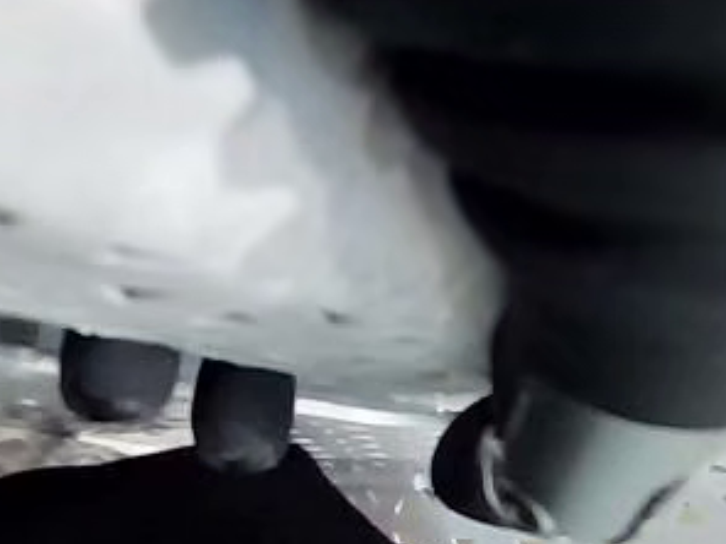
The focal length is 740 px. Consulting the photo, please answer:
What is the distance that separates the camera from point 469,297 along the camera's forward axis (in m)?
0.091

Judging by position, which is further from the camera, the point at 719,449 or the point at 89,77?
the point at 719,449

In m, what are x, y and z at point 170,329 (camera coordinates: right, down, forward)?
(-0.025, 0.007, 0.091)

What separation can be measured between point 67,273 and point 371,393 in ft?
0.248

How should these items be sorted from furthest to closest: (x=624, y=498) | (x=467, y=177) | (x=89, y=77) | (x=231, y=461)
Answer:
1. (x=231, y=461)
2. (x=624, y=498)
3. (x=467, y=177)
4. (x=89, y=77)

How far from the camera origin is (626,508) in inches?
3.75

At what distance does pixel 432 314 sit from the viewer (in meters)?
0.092

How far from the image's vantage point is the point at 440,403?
0.147m

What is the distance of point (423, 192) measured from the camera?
0.076 m

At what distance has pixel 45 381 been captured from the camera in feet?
0.410

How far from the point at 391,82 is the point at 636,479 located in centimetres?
5.4

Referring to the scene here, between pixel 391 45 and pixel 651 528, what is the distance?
0.505ft

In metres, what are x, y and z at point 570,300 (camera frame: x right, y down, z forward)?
(0.019, 0.003, 0.073)

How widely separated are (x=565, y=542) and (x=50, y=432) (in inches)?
4.96

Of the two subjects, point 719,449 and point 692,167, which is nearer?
point 692,167

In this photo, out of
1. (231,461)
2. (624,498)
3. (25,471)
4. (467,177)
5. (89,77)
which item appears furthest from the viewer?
(25,471)

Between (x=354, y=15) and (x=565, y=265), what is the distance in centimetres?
2.8

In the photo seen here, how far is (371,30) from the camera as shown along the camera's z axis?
61 millimetres

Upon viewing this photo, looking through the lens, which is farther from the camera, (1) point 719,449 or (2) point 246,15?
(1) point 719,449

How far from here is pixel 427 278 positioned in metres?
0.085

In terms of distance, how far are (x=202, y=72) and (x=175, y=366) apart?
70 millimetres

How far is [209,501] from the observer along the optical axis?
6.51 inches

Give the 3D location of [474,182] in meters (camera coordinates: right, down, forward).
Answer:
(0.010, -0.008, 0.071)
